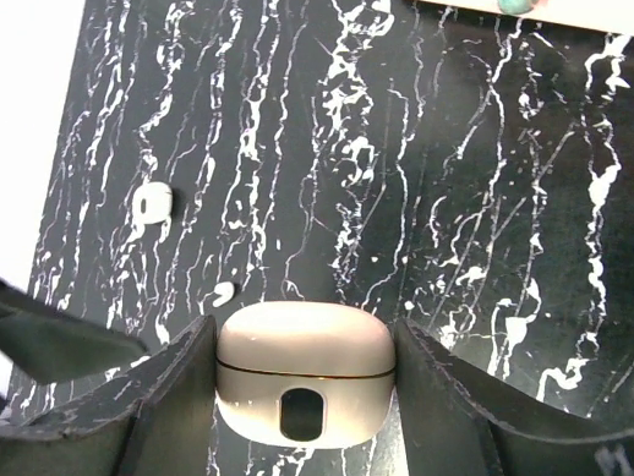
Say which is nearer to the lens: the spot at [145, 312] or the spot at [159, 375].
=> the spot at [159, 375]
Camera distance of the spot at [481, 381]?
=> approximately 3.6 inches
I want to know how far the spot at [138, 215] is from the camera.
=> approximately 21.6 inches
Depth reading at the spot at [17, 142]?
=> approximately 28.1 inches
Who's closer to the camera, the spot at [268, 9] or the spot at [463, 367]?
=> the spot at [463, 367]
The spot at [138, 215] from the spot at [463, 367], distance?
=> approximately 20.1 inches
